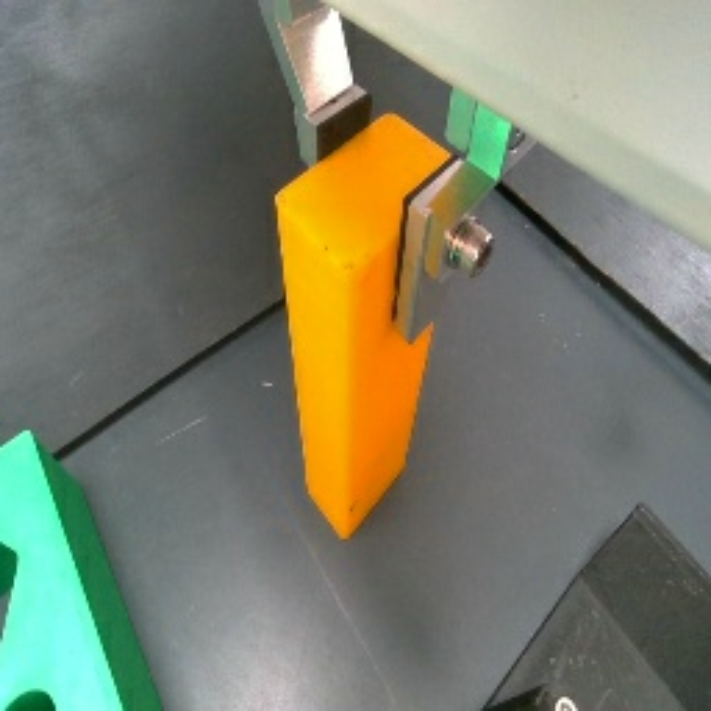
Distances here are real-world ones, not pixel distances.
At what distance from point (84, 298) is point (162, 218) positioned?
55 millimetres

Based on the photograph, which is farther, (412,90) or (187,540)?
(412,90)

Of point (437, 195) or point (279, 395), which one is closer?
point (437, 195)

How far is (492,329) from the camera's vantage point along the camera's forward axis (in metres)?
0.296

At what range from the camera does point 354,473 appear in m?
0.190

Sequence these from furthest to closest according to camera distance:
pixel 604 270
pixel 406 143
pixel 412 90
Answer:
pixel 412 90
pixel 604 270
pixel 406 143

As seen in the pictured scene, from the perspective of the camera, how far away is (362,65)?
1.008 feet

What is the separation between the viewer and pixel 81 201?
0.775 feet

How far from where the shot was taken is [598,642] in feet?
0.666

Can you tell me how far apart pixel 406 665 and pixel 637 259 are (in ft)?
0.828

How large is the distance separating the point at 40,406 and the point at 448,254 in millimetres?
233

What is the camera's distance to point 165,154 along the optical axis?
0.831ft

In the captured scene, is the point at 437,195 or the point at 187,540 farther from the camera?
the point at 187,540

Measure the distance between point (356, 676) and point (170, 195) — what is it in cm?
22.1

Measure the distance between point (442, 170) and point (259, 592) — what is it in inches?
6.81

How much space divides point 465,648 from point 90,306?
240mm

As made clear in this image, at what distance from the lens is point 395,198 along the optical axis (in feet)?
0.421

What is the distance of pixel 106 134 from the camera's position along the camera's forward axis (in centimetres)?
23.9

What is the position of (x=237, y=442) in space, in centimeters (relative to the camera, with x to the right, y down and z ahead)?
(-6.4, 3.7, 25.5)

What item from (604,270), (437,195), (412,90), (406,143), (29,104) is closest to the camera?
(437,195)

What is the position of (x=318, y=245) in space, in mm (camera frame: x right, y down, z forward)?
(-8, -24, 121)

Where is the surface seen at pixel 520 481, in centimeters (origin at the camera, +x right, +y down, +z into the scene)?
(9.9, 5.3, 24.7)

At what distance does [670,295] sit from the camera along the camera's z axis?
28.5 centimetres
